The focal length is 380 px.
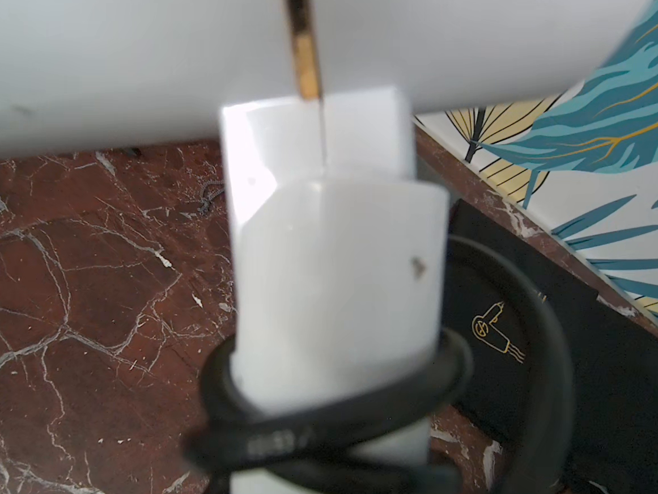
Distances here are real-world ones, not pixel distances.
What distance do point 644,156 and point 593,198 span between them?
7.6 centimetres

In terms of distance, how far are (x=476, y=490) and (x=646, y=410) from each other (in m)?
0.258

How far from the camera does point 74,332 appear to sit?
330mm

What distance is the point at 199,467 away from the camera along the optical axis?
64mm

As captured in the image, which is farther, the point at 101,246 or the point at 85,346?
the point at 101,246

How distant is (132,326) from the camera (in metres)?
0.348

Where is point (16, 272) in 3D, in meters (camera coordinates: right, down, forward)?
(-0.289, 0.022, 0.335)

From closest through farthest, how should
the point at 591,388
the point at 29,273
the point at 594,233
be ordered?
1. the point at 29,273
2. the point at 591,388
3. the point at 594,233

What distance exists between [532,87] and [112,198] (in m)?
0.419

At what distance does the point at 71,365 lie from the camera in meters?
0.319

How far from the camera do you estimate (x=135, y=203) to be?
0.400 metres

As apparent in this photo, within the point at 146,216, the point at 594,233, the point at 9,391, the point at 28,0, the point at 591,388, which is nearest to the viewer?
the point at 28,0

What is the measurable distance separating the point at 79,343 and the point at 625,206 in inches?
26.70

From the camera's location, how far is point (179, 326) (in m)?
0.362

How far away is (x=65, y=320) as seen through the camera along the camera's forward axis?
33.2 cm

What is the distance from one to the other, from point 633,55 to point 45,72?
573 millimetres

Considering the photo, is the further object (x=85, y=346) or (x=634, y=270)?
(x=634, y=270)

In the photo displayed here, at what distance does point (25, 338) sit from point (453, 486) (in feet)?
1.250

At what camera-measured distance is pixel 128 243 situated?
1.246ft

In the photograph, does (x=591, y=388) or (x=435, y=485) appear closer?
(x=435, y=485)

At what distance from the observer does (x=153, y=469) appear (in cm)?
30.6

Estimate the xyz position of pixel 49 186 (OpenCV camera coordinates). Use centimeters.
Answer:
(-28.8, -5.7, 37.8)

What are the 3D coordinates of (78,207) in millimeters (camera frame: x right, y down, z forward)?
(-257, -37, 378)
